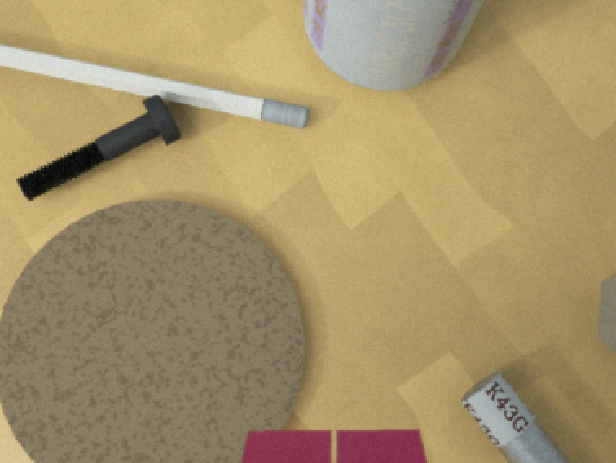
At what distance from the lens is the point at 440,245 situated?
0.767ft

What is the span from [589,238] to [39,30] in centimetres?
18.8

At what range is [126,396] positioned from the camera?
218 millimetres

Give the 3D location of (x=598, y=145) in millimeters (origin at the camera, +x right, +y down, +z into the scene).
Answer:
(95, -28, 242)

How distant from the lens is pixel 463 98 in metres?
0.243

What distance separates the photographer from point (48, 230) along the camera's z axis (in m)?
0.231

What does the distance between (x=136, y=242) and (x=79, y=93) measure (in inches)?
2.08

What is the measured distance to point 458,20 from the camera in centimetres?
19.9

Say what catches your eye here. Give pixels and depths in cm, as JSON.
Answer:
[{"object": "bolt", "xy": [103, 149], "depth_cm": 22.5}, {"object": "coaster", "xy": [147, 352], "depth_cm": 22.1}, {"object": "pencil", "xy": [114, 79], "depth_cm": 23.4}, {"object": "battery", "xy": [535, 457], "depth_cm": 20.8}]

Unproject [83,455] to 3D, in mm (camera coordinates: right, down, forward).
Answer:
(-64, 64, 215)

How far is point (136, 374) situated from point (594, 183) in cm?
15.5

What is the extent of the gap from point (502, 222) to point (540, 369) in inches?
1.85

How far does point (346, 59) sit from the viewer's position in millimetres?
225

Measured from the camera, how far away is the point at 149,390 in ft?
0.718

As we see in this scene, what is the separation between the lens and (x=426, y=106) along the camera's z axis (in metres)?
0.242
